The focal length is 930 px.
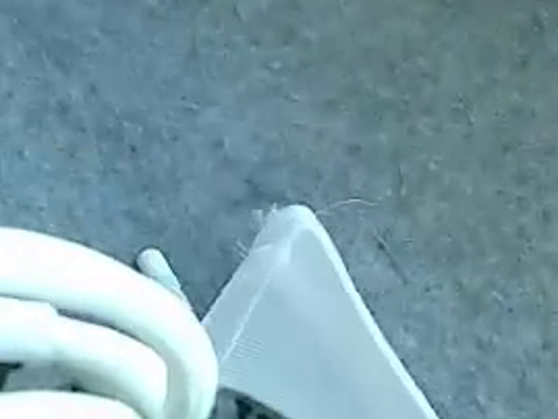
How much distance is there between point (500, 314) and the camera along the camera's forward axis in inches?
14.85

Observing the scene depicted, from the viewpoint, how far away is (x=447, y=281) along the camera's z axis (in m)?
0.379

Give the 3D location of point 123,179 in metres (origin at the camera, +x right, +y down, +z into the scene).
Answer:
(-0.062, -0.012, 0.370)

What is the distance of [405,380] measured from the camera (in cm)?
37.1

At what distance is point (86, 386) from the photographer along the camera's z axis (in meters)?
0.100

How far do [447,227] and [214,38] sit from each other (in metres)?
0.129

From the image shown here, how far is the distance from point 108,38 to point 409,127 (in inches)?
5.32

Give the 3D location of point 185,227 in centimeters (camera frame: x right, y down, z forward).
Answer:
(-3.7, 0.7, 36.6)

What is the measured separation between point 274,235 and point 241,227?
1.4 centimetres

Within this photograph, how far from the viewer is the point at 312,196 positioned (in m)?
0.383

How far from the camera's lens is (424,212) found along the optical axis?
391 mm

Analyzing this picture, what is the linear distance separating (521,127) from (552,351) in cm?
10.3

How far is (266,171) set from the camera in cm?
38.5

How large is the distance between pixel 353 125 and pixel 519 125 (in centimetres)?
7.5

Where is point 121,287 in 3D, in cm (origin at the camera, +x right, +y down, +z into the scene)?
(-1.6, 0.8, 9.6)

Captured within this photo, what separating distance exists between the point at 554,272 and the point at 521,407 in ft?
0.197

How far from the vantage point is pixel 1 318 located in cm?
8.5

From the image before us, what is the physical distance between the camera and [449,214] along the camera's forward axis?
0.392 m
